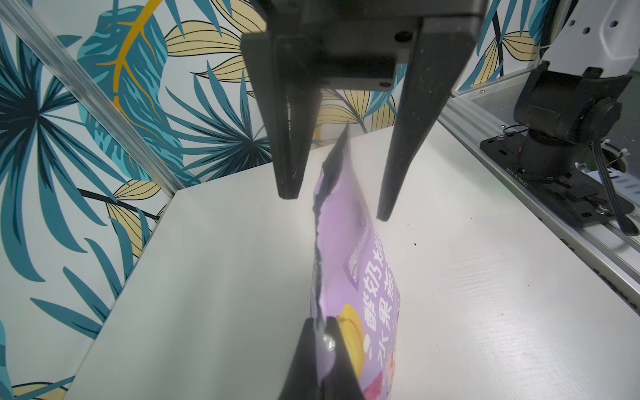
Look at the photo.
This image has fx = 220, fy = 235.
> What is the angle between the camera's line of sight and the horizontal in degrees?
42°
